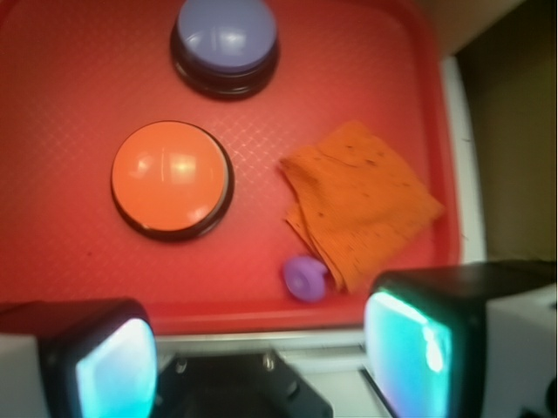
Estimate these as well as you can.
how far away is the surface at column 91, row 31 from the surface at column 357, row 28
23 cm

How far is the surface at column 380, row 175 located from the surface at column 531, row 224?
15 cm

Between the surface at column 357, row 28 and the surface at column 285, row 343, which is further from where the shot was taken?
the surface at column 357, row 28

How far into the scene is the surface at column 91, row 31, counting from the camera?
22 cm

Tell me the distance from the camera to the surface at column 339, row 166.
21 cm

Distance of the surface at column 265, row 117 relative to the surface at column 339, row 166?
7 cm

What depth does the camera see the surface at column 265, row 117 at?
23 cm

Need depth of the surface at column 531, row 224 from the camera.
23 cm

